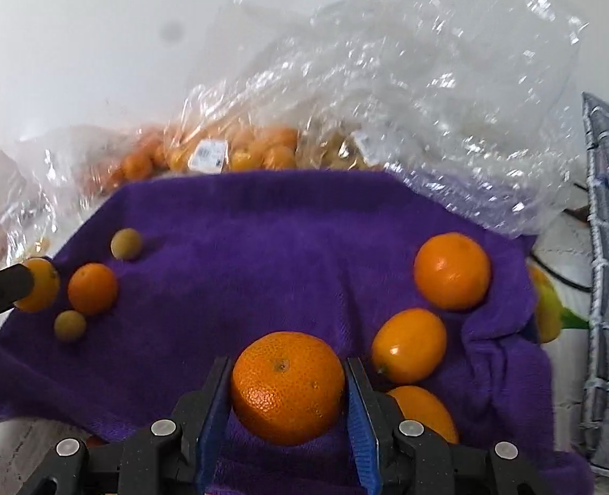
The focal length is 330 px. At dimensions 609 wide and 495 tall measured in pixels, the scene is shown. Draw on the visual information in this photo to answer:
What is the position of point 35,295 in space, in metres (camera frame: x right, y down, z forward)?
(-0.148, 0.022, 0.134)

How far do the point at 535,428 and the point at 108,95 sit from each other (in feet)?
1.998

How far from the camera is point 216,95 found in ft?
1.144

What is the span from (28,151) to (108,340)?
0.896 ft

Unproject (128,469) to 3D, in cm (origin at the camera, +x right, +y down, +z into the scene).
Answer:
(-3.9, 4.9, 5.2)

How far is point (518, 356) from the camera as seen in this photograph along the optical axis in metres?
0.117

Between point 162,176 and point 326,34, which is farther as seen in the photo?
point 162,176

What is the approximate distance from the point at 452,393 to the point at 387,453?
79mm

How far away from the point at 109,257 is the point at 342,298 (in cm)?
20.8

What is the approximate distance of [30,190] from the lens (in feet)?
1.026

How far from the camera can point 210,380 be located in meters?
0.098

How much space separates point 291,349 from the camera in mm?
107

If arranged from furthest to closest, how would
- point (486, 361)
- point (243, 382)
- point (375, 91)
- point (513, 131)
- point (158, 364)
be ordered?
point (375, 91)
point (513, 131)
point (158, 364)
point (486, 361)
point (243, 382)

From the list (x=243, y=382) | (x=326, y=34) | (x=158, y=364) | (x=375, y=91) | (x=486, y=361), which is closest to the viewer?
(x=243, y=382)

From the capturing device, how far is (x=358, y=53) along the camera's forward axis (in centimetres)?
26.8

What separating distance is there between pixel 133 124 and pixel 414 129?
1.405 feet

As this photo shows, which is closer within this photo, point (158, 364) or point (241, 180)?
point (158, 364)

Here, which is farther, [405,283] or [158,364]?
[405,283]

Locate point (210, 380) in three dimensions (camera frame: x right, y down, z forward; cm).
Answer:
(-3.1, 4.3, 9.8)

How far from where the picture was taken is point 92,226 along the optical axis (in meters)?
0.252

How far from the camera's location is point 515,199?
0.560 ft

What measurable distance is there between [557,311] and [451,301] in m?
0.088

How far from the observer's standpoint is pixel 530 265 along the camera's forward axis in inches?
7.41
